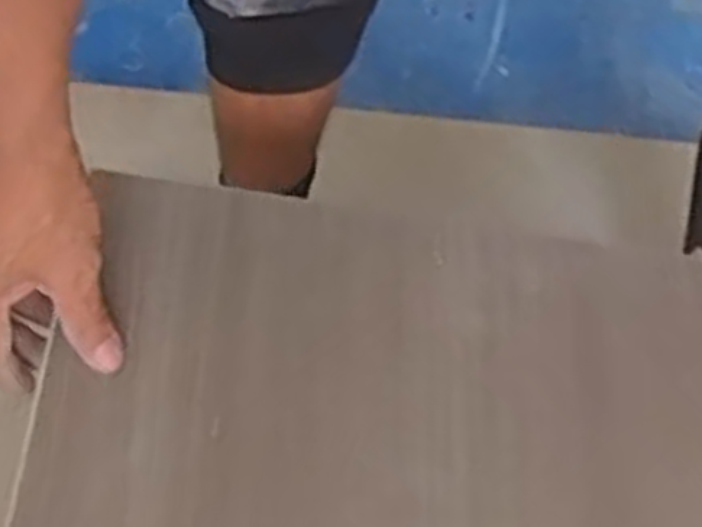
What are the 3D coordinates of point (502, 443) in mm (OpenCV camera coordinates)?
(67, 83, 582)

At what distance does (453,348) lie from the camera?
23.91 inches

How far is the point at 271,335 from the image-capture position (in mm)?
589

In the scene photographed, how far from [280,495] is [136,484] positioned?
0.216 feet

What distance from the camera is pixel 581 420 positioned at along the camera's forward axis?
597 mm

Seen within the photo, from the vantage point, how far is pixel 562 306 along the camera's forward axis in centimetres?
62.8

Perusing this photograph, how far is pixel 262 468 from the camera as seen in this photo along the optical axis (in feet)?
1.801

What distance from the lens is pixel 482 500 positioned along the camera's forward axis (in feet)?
1.849

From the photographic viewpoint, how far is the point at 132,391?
552 mm

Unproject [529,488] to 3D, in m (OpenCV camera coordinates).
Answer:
(0.077, 0.102, 0.572)

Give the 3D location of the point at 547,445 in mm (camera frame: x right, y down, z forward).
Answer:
(88, 84, 587)

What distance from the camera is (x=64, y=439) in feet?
1.743

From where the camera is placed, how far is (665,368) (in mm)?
619

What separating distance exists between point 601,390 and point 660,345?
4.2 cm
